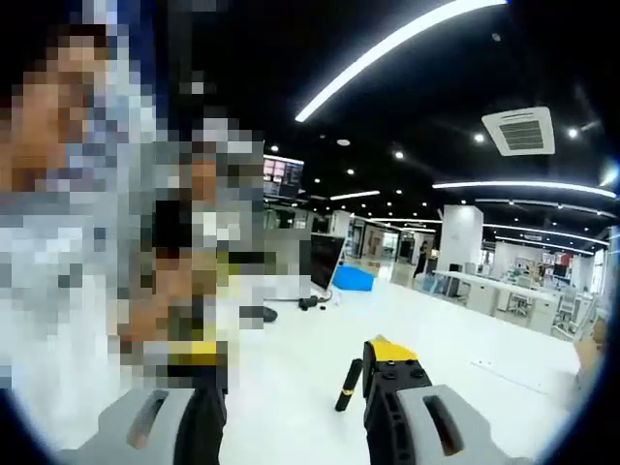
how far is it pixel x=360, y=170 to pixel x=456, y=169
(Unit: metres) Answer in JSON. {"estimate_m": 2.21}
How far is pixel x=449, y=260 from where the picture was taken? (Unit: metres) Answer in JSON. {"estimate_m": 4.57}
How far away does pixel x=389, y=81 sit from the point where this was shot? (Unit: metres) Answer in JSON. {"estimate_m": 1.71}
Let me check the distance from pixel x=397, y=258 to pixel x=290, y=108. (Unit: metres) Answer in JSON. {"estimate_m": 4.60}
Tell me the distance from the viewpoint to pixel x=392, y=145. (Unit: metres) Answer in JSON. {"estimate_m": 3.08}
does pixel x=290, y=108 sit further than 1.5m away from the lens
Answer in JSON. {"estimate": true}
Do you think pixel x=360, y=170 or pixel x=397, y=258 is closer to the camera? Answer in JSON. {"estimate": "pixel x=360, y=170"}
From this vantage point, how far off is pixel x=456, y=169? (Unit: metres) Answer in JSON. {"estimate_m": 3.01}
